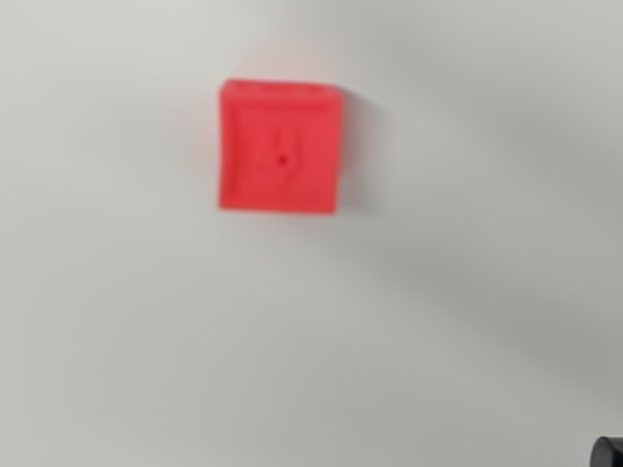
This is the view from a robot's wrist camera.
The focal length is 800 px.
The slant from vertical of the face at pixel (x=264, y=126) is 85°.
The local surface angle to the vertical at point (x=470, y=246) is 90°.
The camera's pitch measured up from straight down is 17°.
